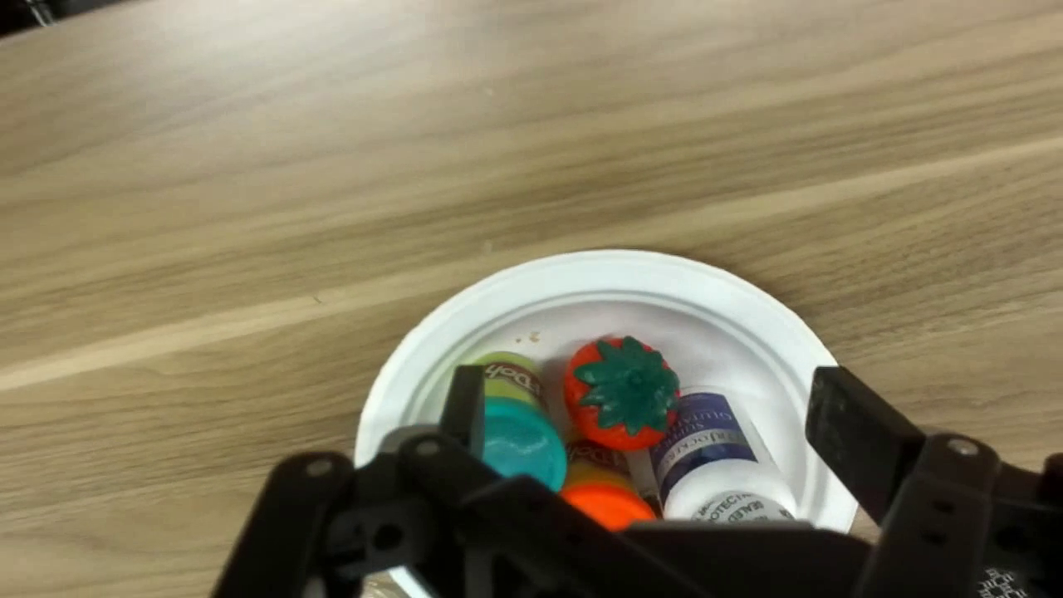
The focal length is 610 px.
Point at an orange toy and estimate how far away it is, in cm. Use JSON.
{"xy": [585, 415], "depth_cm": 23.4}
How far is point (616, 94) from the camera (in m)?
0.223
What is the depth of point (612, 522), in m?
0.229
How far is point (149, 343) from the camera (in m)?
0.266
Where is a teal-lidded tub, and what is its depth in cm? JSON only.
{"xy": [524, 444], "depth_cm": 21.8}
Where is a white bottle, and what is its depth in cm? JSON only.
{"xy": [717, 478], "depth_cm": 20.7}
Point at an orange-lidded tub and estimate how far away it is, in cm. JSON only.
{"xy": [606, 503], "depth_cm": 22.6}
